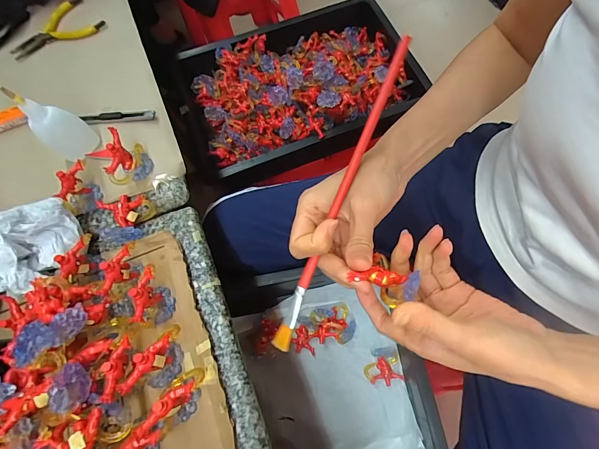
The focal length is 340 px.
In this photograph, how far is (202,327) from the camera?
340 millimetres

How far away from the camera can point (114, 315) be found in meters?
0.354

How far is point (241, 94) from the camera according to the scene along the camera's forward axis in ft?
2.103

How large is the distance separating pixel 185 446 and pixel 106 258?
0.643 feet

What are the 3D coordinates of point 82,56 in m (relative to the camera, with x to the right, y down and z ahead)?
(-0.309, -0.246, 0.520)

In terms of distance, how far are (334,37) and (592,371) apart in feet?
2.434

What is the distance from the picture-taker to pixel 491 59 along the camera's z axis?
311 millimetres

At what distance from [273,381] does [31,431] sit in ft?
0.993

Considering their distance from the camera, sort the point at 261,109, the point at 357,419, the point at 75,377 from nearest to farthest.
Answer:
the point at 75,377 → the point at 357,419 → the point at 261,109

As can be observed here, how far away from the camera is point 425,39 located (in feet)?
5.006

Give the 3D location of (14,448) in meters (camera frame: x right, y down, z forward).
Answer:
(-0.213, 0.168, 0.294)

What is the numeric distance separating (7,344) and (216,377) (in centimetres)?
17.7

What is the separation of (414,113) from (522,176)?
4.33 inches

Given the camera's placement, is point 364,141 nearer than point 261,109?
Yes

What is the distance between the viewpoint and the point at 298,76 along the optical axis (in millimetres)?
588

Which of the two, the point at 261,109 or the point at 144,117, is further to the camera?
the point at 261,109

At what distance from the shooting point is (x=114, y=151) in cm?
37.9

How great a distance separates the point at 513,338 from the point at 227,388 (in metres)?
0.246

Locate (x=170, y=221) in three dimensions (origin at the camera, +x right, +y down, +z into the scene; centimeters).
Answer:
(-14.2, -0.6, 40.1)

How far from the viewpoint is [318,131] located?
592 mm

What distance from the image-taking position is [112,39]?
0.518m

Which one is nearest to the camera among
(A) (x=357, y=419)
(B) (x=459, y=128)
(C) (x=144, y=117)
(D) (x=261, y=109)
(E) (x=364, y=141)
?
(E) (x=364, y=141)

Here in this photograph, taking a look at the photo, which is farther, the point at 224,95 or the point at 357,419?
the point at 224,95
